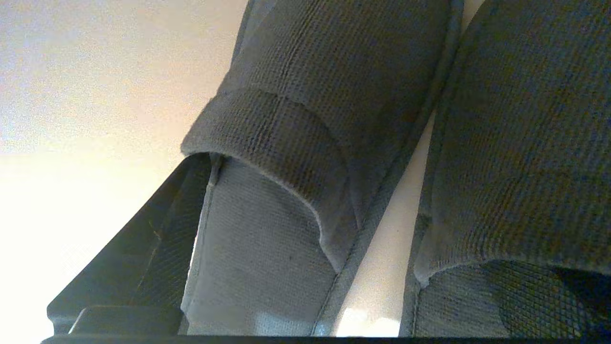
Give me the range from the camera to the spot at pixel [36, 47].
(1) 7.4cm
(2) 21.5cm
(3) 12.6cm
(2)
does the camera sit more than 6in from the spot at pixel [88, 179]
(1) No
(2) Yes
(2)
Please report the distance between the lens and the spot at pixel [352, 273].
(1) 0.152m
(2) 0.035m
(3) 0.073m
(1)
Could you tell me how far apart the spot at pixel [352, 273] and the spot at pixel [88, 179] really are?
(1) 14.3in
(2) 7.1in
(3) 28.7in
(2)
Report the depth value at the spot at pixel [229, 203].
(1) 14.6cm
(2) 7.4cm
(1)
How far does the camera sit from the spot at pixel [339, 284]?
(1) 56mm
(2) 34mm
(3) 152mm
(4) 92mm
(3)
